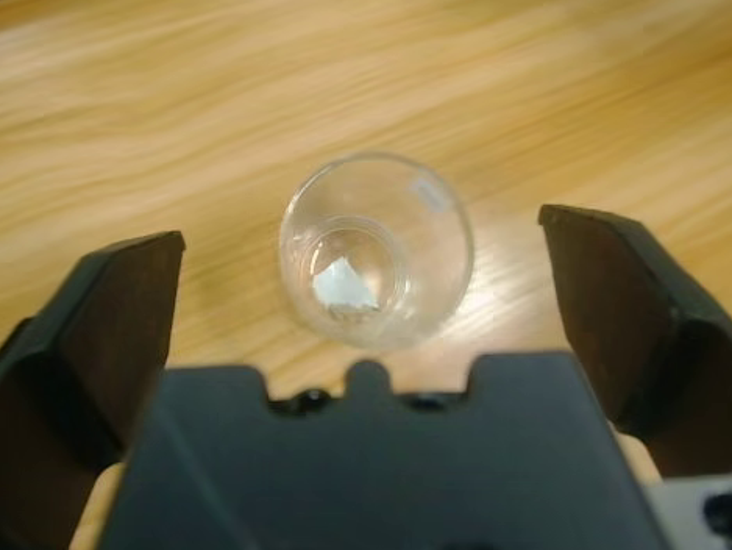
**Question:** How far is the spot at pixel (433, 8) from me, looking through this camera? Report lengths in cm.
**Answer:** Around 28.2 centimetres.

**Question:** How far away from the viewer does the spot at pixel (512, 507) sit? Report lengths in cm.
**Answer:** Somewhere near 4.5 centimetres.

**Question:** Which one's further back, the spot at pixel (60, 261) or the spot at pixel (0, 500)?
**Answer:** I think the spot at pixel (60, 261).

**Question:** I'd like the distance from the camera to the spot at pixel (689, 500). Report lengths in cm.
**Answer:** 4.9 centimetres or so.

**Question:** For this image, determine the depth of the spot at pixel (16, 413). Report lengths in cm.
**Answer:** Approximately 6.8 centimetres.

**Question:** If you stretched a string from the spot at pixel (80, 419) straight to the spot at pixel (16, 413), how long would it be? Report lengths in cm.
**Answer:** I get 1.2 centimetres.

**Question:** Depth reading at the spot at pixel (80, 419)? Report lengths in cm.
**Answer:** Maybe 7.9 centimetres.

